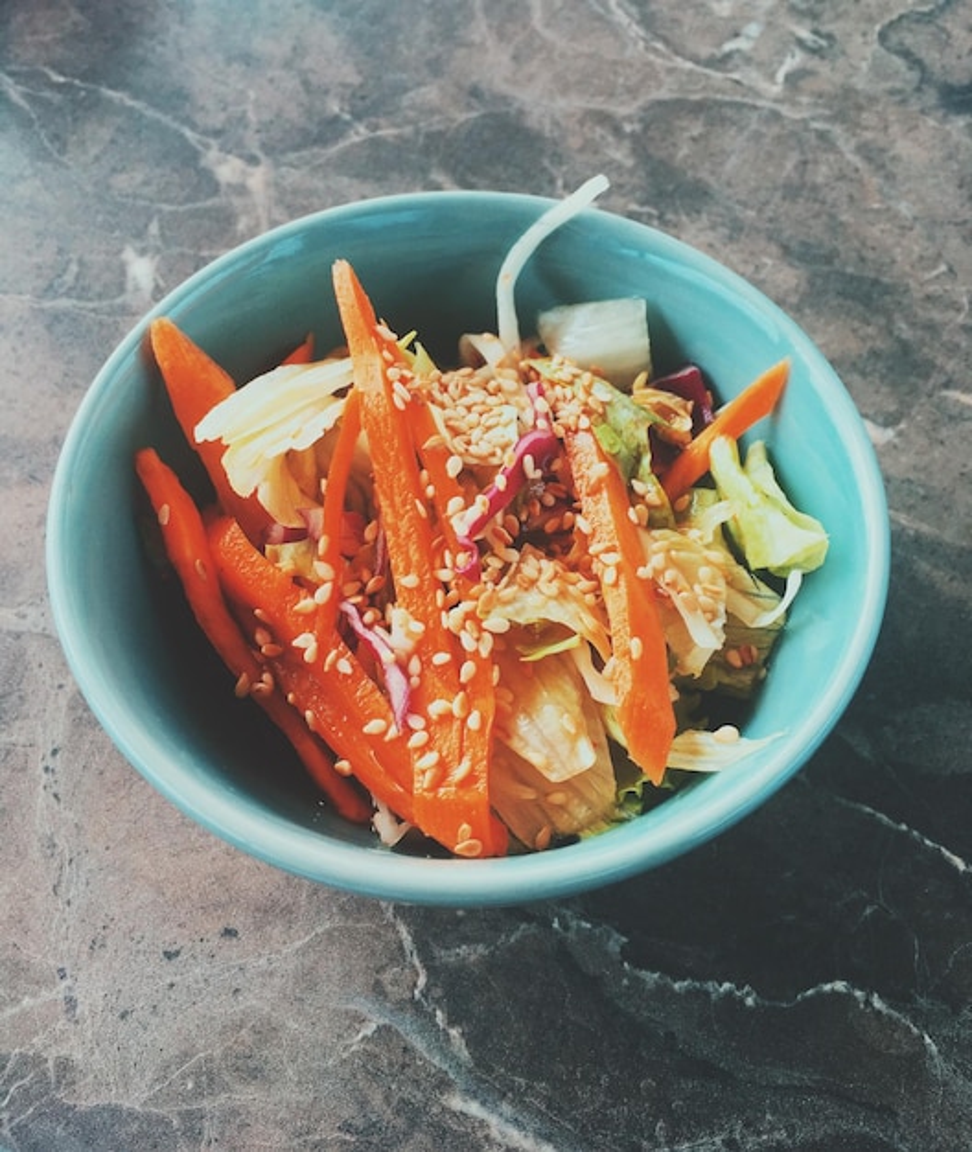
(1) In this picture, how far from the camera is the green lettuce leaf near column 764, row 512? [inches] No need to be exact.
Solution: 14in
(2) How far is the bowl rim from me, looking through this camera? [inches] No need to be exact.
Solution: 12in
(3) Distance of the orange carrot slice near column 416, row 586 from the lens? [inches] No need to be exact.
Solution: 13in
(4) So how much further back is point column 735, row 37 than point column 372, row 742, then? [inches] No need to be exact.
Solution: 5in
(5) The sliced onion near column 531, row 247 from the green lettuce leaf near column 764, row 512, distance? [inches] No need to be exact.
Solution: 3in
